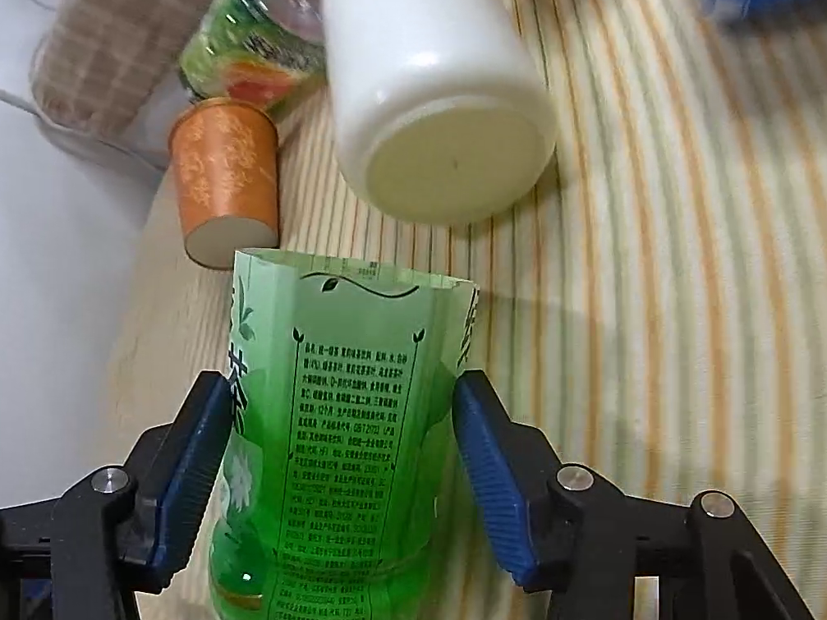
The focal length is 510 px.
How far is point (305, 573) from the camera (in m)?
0.101
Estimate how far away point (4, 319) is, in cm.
46.2
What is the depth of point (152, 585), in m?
0.063
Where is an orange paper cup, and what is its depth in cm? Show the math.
Position in the image: (222, 144)
Edges: (176, 184), (276, 182)
Apparent size = √((276 − 176)² + (184 − 182)²) = 100 px
Physical size ≈ 5.8 cm
Depth = focal length × physical size ÷ apparent size = 510 × 5.8 ÷ 100 = 29.6 cm
